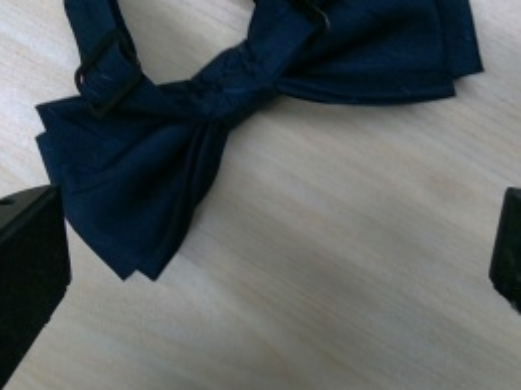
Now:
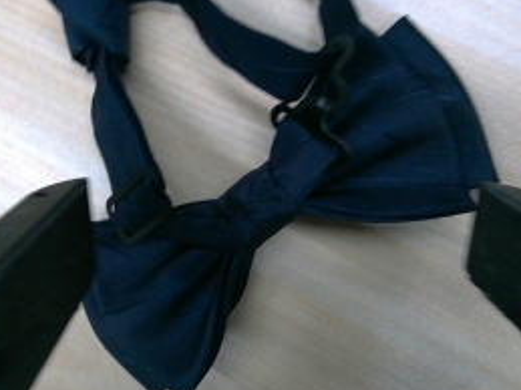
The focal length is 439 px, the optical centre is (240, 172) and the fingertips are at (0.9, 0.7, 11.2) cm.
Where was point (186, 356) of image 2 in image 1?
[153, 236]
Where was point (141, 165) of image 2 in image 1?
[111, 28]
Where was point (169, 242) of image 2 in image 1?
[140, 118]
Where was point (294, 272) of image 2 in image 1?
[269, 163]
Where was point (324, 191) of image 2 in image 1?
[302, 72]
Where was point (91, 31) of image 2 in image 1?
out of view
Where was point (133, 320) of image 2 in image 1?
[101, 199]
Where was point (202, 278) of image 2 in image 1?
[171, 157]
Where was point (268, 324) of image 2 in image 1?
[240, 214]
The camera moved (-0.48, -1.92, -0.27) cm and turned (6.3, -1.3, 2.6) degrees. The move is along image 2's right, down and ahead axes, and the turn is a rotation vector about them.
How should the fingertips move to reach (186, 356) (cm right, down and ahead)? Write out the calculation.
Match in image 1: (153, 236)
Lens distortion: small
With the camera's turn undone = (153, 236) rotated by (-6.3, 1.3, -2.6) degrees = (166, 290)
Shift in y = 290 - 356 = -66 px
Pixels from centre = 290 - 172 = 118 px
Depth = (focal length · move down - pixels from centre · move ahead) / shift = (439 · (-1.92) - 118 · (-0.27)) / (-66) = (-842.88 - (-31.86)) / (-66) = -811.02 / (-66) = 12.3 cm
Right of the camera = (x - centre x) · depth / focal length = (186 - 240) · 12.3 / 439 = -1.5 cm
Down from the camera = (y - centre y) · depth / focal length = (356 - 172) · 12.3 / 439 = 5.2 cm
Offset = (right, down, depth) - fingertips = (-1.5, 5.2, 12.3) - (0.9, 0.7, 11.2) = (-2.4, 4.5, 1.1) cm
Between the fingers? no
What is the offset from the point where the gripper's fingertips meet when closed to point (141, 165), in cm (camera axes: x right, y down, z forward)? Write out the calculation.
Match in image 1: (111, 28)
Lens distortion: small
With the camera's turn undone = (111, 28) rotated by (-6.3, 1.3, -2.6) degrees = (120, 86)
Shift in y = 86 - 165 = -79 px
Pixels from centre = 86 - 172 = -86 px
Depth = (focal length · move down - pixels from centre · move ahead) / shift = (439 · (-1.92) - (-86) · (-0.27)) / (-79) = (-842.88 - 23.22) / (-79) = -866.1 / (-79) = 11.0 cm
Right of the camera = (x - centre x) · depth / focal length = (141 - 240) · 11.0 / 439 = -2.5 cm
Down from the camera = (y - centre y) · depth / focal length = (165 - 172) · 11.0 / 439 = -0.2 cm
Offset = (right, down, depth) - fingertips = (-2.5, -0.2, 11.0) - (0.9, 0.7, 11.2) = (-3.4, -0.9, -0.2) cm
Between the fingers? maybe
